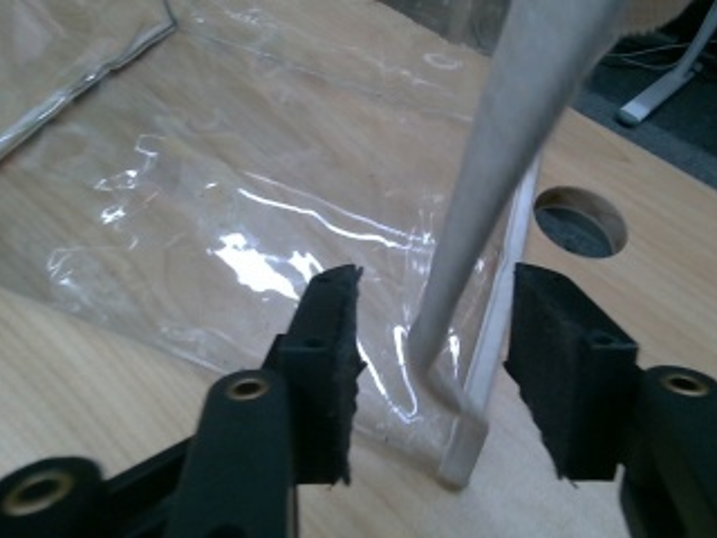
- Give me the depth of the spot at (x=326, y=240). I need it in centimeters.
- 22.5 cm.
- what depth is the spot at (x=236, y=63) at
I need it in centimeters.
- 30.2 cm.
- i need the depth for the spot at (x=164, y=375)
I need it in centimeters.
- 18.3 cm.
